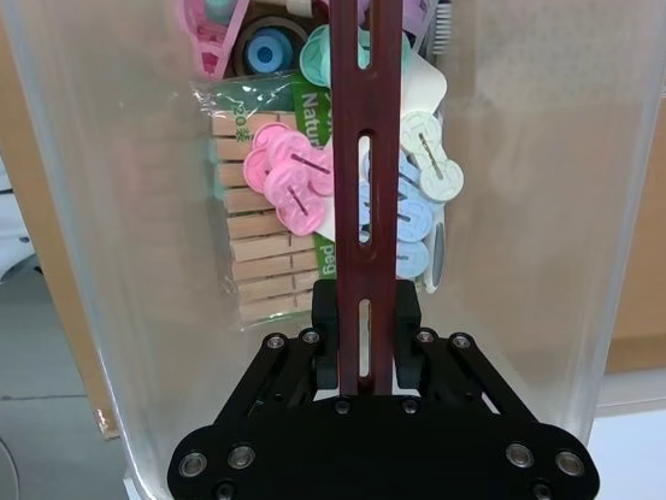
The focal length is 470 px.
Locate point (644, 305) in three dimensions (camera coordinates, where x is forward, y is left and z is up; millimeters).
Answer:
(370, -246, -44)

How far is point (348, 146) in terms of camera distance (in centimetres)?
14.3

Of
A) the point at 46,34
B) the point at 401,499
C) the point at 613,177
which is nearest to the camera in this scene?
the point at 401,499

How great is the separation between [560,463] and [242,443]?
7.4cm

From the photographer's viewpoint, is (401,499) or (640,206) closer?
(401,499)

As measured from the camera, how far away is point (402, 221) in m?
0.272

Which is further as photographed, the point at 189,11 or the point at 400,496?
the point at 189,11

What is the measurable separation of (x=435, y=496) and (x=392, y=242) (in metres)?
0.076

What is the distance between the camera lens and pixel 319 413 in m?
0.121

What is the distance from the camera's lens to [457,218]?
33.3cm

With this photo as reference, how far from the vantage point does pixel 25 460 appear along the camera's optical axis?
100.9 cm

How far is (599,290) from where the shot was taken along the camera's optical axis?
0.180m

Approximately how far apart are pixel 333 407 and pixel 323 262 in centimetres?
17.6

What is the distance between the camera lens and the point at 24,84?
0.131m

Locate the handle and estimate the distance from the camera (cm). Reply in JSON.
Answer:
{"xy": [366, 100], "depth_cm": 14.0}

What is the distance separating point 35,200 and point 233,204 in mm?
137

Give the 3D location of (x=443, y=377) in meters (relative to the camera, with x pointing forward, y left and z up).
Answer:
(0.142, -0.033, -0.038)

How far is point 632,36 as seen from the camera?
14.9 cm
